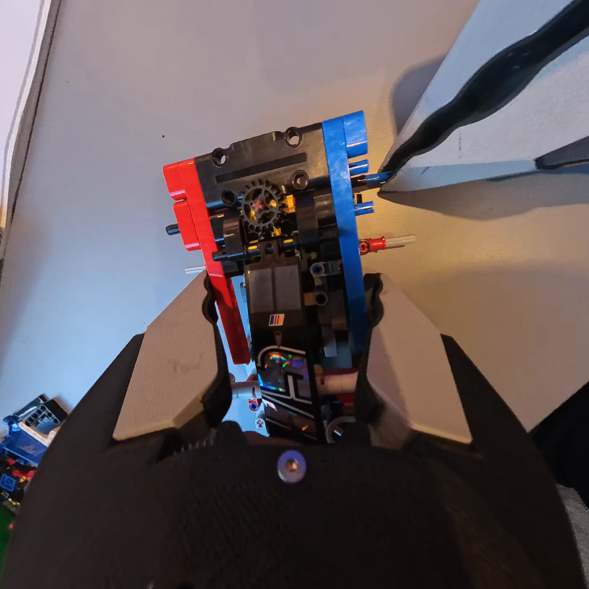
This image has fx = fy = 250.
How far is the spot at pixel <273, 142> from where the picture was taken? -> Approx. 0.100 meters.
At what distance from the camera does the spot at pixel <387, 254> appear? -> Approx. 0.148 meters.
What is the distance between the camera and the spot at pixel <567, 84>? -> Approx. 0.069 meters.
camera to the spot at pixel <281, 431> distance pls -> Approx. 0.105 meters.
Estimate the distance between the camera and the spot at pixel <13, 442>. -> Approx. 0.238 meters.
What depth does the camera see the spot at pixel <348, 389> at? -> Approx. 0.104 meters.
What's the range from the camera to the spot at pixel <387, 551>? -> Approx. 0.040 meters.
